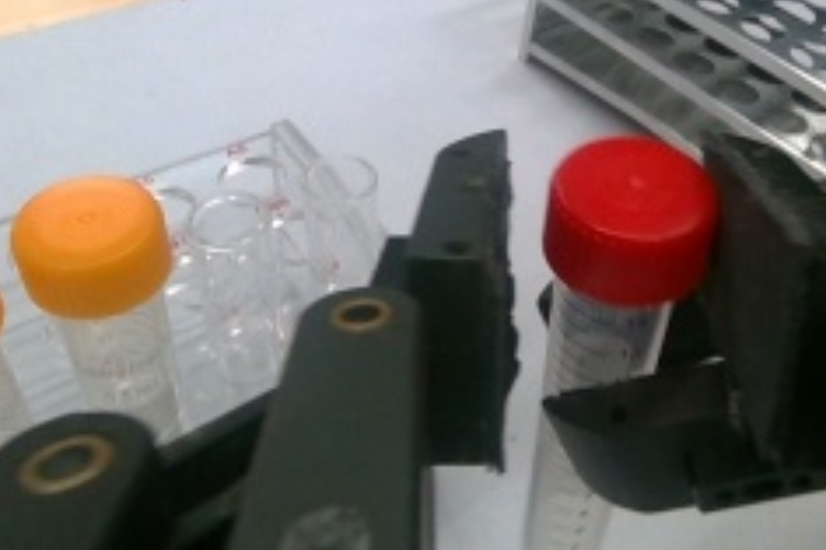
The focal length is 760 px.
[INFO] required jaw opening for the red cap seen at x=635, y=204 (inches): 0.8
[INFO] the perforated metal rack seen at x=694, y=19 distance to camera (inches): 11.9
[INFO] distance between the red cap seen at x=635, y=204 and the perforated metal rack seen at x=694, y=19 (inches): 8.9
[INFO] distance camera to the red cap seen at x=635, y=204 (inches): 3.7
